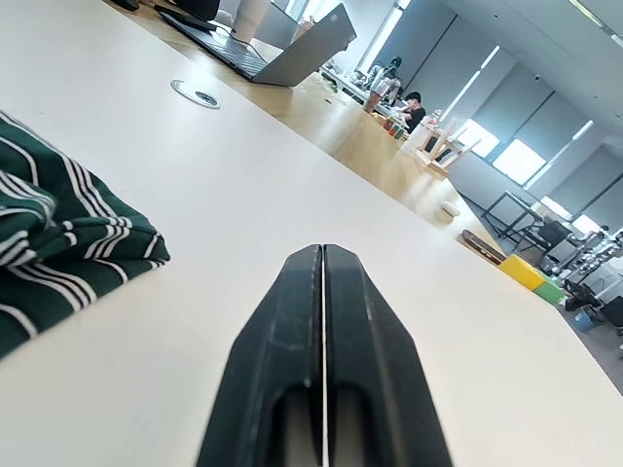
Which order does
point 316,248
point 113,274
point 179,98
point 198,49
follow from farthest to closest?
point 198,49, point 179,98, point 113,274, point 316,248

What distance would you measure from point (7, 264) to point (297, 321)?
0.112 meters

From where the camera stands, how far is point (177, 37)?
23.08 inches

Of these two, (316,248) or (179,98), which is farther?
(179,98)

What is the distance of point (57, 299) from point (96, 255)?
0.084 feet

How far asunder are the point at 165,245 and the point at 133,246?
3.0cm

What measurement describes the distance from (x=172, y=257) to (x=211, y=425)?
0.143 meters

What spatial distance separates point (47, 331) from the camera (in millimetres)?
113

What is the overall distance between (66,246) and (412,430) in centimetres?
14.1

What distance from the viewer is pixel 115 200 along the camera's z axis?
0.164 m

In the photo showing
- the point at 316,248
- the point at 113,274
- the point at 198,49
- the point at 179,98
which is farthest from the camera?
the point at 198,49

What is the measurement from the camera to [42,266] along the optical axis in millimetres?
120

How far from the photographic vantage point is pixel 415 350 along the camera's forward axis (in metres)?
0.062

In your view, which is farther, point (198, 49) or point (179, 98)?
point (198, 49)

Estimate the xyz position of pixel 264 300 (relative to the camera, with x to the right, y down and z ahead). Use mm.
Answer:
(-12, 13, 70)

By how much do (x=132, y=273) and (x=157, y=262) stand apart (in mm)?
16

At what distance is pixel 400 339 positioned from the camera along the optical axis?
2.46 inches

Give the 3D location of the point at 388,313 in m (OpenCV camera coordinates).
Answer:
(0.017, 0.015, 0.066)

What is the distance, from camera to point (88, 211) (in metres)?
0.147

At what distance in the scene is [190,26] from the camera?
0.681m

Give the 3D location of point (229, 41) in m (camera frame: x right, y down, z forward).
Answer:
(-0.233, -0.557, 0.806)

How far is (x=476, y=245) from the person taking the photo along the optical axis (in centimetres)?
71.8
